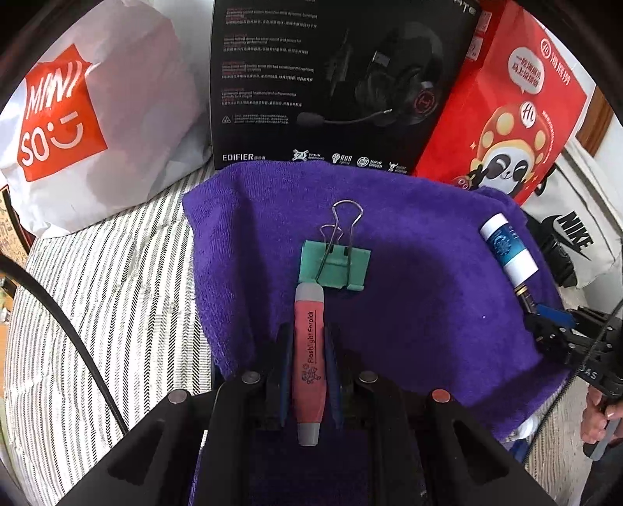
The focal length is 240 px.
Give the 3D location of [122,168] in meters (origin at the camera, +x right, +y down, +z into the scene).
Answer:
(-0.132, -0.073, 0.121)

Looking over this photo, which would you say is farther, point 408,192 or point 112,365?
point 408,192

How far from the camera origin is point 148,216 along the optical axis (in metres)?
0.165

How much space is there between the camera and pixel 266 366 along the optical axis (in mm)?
84

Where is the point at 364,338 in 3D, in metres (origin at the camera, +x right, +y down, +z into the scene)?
(0.034, 0.041, 0.136)

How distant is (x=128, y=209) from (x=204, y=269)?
0.134 m

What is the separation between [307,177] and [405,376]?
0.149 meters

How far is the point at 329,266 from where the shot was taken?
144 mm

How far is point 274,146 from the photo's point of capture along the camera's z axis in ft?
0.624

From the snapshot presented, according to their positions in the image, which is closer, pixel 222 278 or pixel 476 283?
pixel 222 278

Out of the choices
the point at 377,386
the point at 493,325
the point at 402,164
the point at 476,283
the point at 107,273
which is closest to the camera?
the point at 377,386

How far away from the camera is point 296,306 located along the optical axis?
12.6cm

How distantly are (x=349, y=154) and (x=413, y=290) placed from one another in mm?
138

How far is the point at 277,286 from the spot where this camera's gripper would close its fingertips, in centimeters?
3.4

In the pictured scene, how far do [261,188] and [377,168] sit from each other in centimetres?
13.3

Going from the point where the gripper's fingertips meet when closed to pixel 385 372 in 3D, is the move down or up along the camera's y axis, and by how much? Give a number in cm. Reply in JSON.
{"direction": "down", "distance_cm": 2.5}

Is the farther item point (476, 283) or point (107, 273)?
point (476, 283)

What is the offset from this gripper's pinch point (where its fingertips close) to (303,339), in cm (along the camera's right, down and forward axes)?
(-0.2, -0.1, -1.7)

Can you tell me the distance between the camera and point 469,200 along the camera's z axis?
198mm

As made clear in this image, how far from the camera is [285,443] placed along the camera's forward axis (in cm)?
9.6

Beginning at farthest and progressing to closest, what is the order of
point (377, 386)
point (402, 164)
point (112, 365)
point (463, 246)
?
point (402, 164) > point (463, 246) > point (112, 365) > point (377, 386)

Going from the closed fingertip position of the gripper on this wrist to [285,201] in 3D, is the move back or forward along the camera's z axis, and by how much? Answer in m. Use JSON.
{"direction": "forward", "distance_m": 0.033}

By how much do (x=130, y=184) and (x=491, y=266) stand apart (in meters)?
0.337

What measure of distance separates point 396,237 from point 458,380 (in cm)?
12.0

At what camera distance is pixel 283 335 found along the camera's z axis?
106 millimetres

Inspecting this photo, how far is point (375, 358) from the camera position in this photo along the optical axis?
130 millimetres

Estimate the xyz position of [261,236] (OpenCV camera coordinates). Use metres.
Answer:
(-0.030, -0.022, 0.154)
